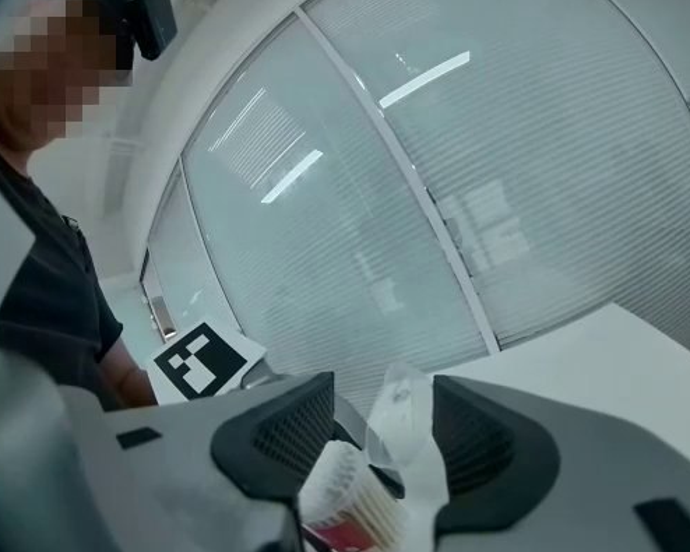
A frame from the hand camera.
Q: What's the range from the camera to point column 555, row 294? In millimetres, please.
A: That's 416mm.
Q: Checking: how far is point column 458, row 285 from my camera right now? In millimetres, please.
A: Roughly 551mm.
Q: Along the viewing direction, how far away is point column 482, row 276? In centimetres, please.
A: That's 51.3cm.
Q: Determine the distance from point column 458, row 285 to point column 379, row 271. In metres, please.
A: Somewhere around 0.248m.
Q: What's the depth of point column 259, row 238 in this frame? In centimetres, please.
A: 87.5cm, roughly.
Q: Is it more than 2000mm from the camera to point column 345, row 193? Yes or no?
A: No
